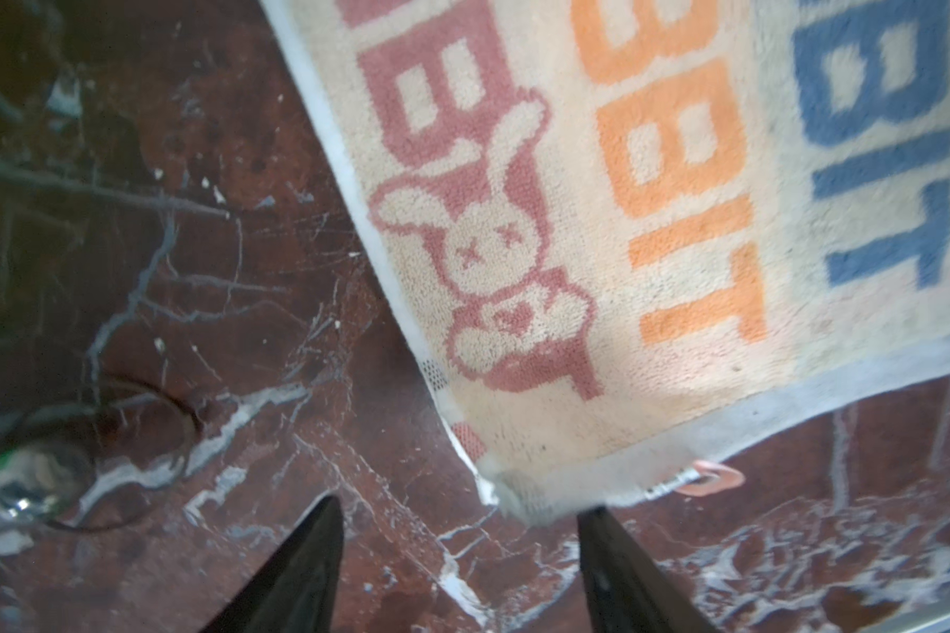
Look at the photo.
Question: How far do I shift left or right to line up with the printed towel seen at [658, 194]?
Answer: My estimate is 2.6 in right.

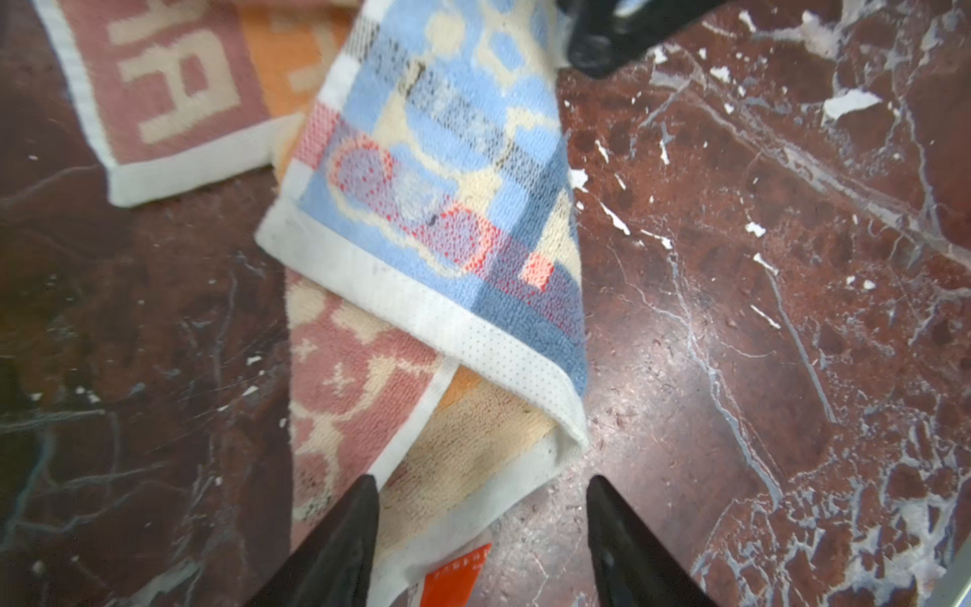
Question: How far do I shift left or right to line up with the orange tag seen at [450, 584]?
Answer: My estimate is 0.4 in left.

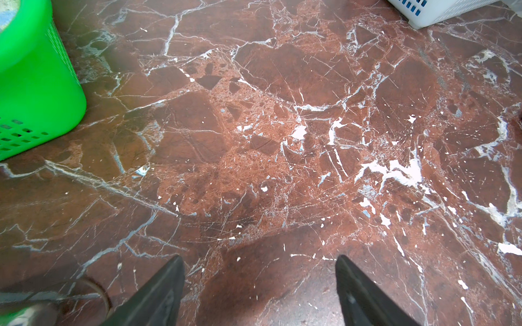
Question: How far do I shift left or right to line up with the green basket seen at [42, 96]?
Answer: My estimate is 6.9 in left.

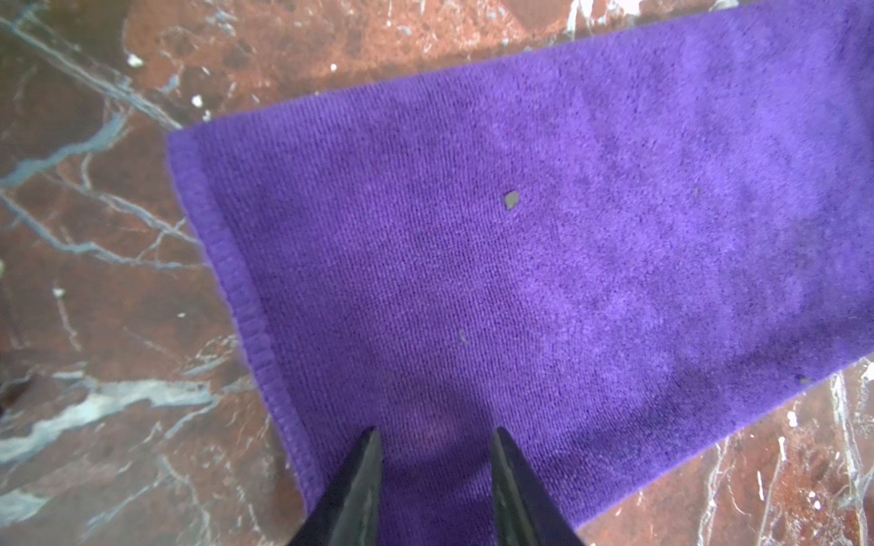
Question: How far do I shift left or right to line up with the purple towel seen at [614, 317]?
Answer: My estimate is 2.6 in right.

